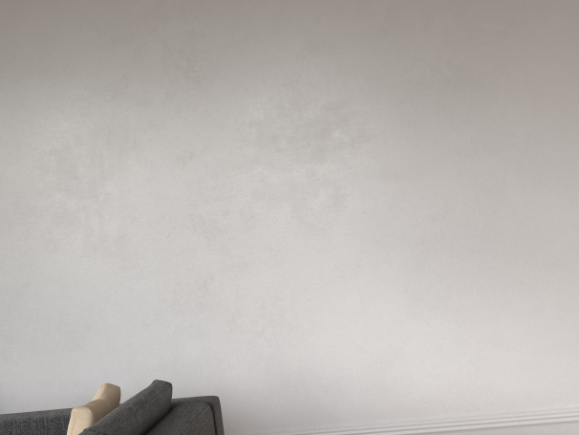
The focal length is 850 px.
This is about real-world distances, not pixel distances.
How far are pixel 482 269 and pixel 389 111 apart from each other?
3.51 feet

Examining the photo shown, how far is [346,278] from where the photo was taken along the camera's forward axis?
508 cm

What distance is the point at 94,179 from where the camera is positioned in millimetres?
5210

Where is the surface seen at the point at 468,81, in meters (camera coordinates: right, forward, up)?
(1.03, 5.06, 0.78)

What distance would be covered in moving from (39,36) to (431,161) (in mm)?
2532

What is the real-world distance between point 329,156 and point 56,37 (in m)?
1.86

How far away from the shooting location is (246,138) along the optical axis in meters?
5.15

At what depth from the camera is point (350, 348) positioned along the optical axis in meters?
5.06

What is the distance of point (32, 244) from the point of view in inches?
206

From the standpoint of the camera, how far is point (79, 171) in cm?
522

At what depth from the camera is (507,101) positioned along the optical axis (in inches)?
198

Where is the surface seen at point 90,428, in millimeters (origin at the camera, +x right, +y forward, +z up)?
(-704, 2925, -747)

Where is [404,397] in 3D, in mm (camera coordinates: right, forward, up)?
(677, 5033, -1061)

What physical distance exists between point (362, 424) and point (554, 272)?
1.41 metres

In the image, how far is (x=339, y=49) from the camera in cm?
512

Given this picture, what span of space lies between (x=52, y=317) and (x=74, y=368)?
0.35 m

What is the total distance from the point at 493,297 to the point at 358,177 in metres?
1.05

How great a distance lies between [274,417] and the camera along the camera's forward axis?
5.08 m
